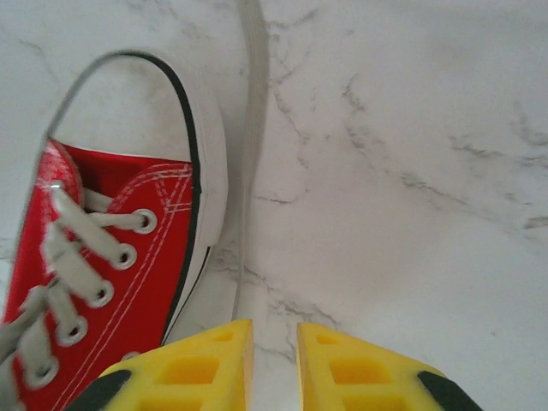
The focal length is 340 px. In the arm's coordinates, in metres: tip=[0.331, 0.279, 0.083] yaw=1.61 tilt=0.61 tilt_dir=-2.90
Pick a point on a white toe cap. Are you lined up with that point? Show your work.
White toe cap: pixel (128, 103)
Spot straight below the gripper: (296, 307)
Offset right in the picture ≈ -0.062 m
Offset up in the picture ≈ 0.082 m
Picture right, in the arm's axes = (cos(yaw), sin(yaw)) = (cos(1.61), sin(1.61)) = (-0.039, 0.999)
Picture up, in the arm's axes = (-sin(yaw), cos(yaw)) = (-0.999, -0.039)
Move = offset right × picture right + offset up × picture up = -0.062 × (-0.039, 0.999) + 0.082 × (-0.999, -0.039) = (-0.080, -0.065) m
New position = tip + move = (0.331, 0.279) + (-0.080, -0.065) = (0.251, 0.214) m
Length of the move = √((-0.080)² + (-0.065)²) = 0.103 m
Lined up (within 0.02 m)? 0.103 ≥ 0.02, so no
